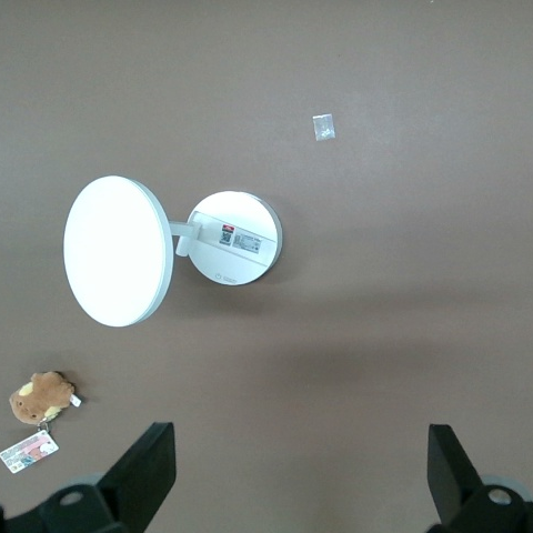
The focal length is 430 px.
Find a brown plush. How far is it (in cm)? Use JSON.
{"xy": [41, 398], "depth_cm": 58.9}
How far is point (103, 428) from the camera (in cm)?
62.4
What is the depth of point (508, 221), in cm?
54.1
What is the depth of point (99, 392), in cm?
61.5
